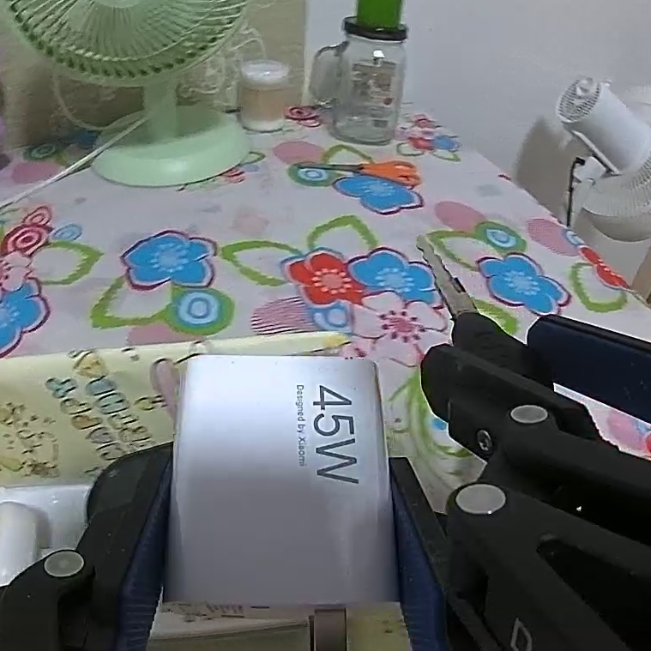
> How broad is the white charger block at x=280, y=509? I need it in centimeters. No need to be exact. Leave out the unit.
4
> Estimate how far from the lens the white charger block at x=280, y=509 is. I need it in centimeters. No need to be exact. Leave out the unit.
10
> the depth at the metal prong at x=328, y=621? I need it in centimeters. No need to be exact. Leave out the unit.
9
